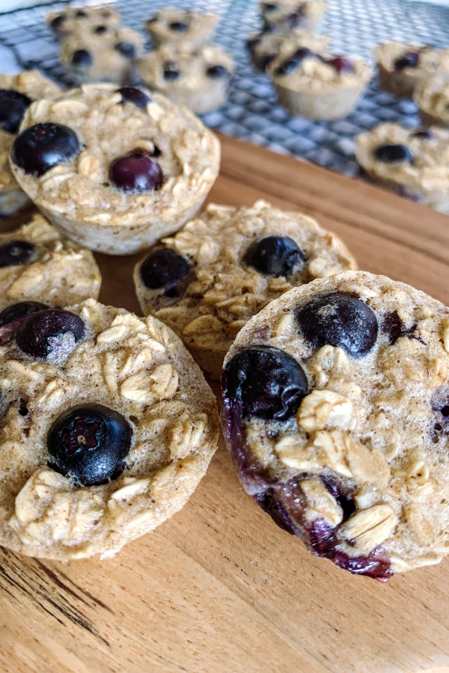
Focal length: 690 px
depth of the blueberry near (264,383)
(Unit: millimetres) roughly 119 mm
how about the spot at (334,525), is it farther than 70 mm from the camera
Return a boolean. true
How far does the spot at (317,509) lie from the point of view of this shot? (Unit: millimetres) roughly 118 mm
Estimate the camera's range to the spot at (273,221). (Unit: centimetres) roughly 16.7 cm
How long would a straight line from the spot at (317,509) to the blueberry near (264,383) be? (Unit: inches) roughly 0.9 in
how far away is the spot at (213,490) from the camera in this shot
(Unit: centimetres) roughly 14.2 cm
